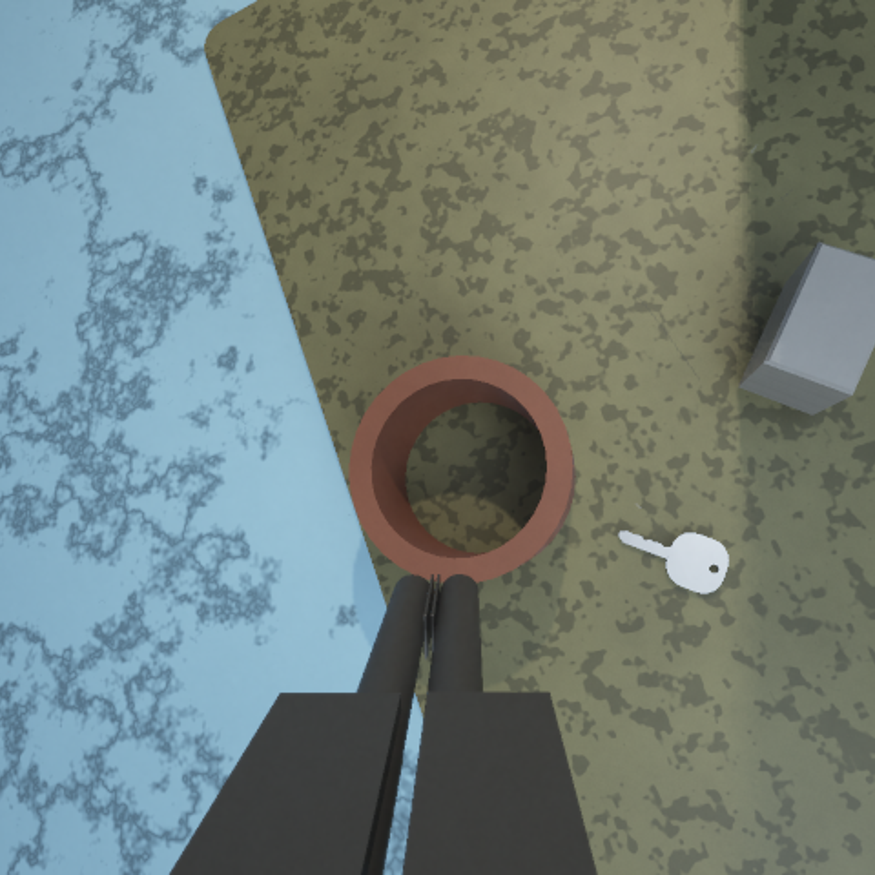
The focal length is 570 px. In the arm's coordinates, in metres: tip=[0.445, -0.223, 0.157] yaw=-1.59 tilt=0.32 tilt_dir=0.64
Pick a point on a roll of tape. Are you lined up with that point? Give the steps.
Roll of tape: pixel (398, 438)
Spot straight below the gripper: (483, 571)
Offset right in the picture ~ -0.044 m
Offset up in the picture ~ 0.060 m
Picture right, in the arm's axes = (cos(yaw), sin(yaw)) = (cos(-1.59), sin(-1.59)) = (-0.019, -1.000)
Picture up, in the arm's axes = (-sin(yaw), cos(yaw)) = (1.000, -0.019)
Move = offset right * picture right + offset up * picture up = -0.044 * (-0.019, -1.000) + 0.060 * (1.000, -0.019) = (0.061, 0.043) m
Goal = tip + move = (0.445, -0.223) + (0.061, 0.043) = (0.506, -0.180) m
Distance to move = sqrt(0.061**2 + 0.043**2) = 0.075 m
Lined up (within 0.02 m)? 0.075 >= 0.02, so no
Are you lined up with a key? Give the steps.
Key: pixel (688, 558)
Spot straight below the gripper: (483, 571)
Offset right in the picture ~ 0.086 m
Offset up in the picture ~ 0.003 m
Picture right, in the arm's axes = (cos(yaw), sin(yaw)) = (cos(-1.59), sin(-1.59)) = (-0.019, -1.000)
Picture up, in the arm's axes = (-sin(yaw), cos(yaw)) = (1.000, -0.019)
Move = offset right * picture right + offset up * picture up = 0.086 * (-0.019, -1.000) + 0.003 * (1.000, -0.019) = (0.001, -0.086) m
Goal = tip + move = (0.445, -0.223) + (0.001, -0.086) = (0.446, -0.309) m
Distance to move = sqrt(0.001**2 + (-0.086)**2) = 0.086 m
Lined up (within 0.02 m)? 0.086 >= 0.02, so no
